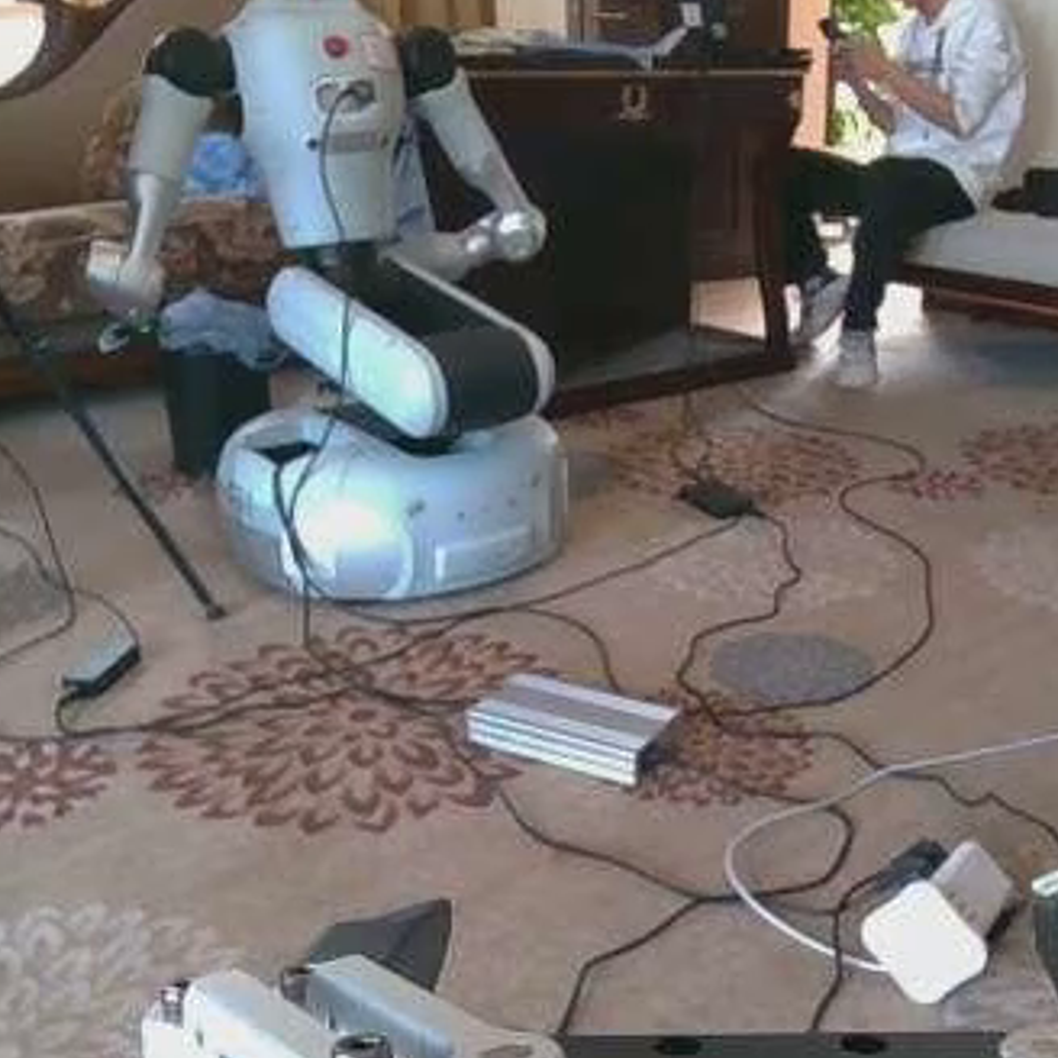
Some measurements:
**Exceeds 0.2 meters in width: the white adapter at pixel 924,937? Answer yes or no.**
No

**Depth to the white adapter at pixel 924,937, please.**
121.4 centimeters

